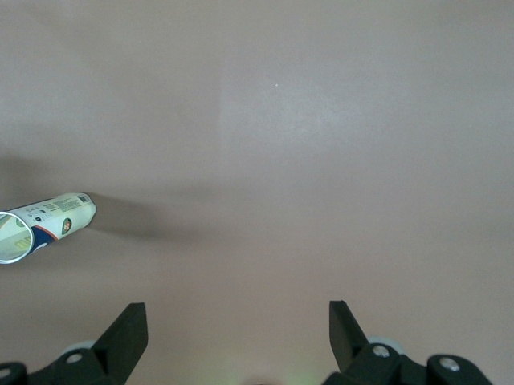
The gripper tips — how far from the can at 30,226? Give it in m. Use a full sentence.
The distance from the fingertips to the can at 30,226 is 0.404 m.
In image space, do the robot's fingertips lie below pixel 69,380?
No.
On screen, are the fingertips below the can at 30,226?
Yes.
